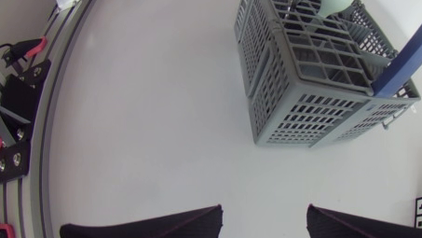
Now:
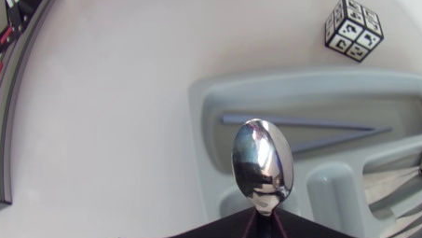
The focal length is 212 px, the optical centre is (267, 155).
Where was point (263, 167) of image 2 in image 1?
out of view
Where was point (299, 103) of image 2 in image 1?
out of view
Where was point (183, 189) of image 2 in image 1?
out of view
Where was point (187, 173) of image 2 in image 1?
out of view
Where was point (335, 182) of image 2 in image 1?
out of view
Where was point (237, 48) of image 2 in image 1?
out of view
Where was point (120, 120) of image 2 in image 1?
out of view
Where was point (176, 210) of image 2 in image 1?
out of view
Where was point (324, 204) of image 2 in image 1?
out of view
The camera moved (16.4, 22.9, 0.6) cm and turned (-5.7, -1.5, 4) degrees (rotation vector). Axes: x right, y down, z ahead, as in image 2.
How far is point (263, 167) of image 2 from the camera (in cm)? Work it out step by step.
Same point in image 1: out of view, so can't triangulate
Depth by eye ≈ 9.8 cm
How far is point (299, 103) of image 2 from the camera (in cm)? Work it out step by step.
Same point in image 1: out of view, so can't triangulate
Depth by eye ≈ 21.5 cm
